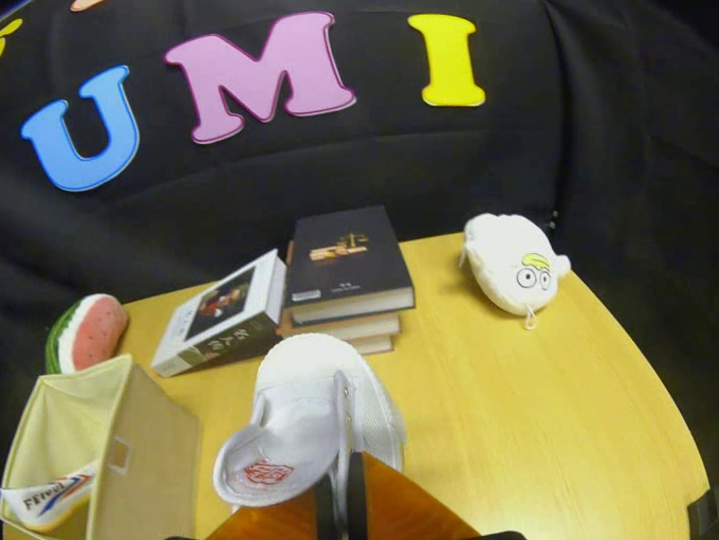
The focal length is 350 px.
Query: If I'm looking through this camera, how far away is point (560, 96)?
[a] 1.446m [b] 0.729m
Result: [b]
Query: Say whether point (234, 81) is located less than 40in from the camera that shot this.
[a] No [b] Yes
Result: [b]
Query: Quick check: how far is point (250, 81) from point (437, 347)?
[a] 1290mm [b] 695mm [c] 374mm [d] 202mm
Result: [b]
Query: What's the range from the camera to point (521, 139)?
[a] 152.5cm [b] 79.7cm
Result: [b]
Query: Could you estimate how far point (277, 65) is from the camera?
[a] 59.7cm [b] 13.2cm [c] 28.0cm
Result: [a]
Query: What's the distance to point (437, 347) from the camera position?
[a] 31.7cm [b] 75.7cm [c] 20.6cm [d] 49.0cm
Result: [d]
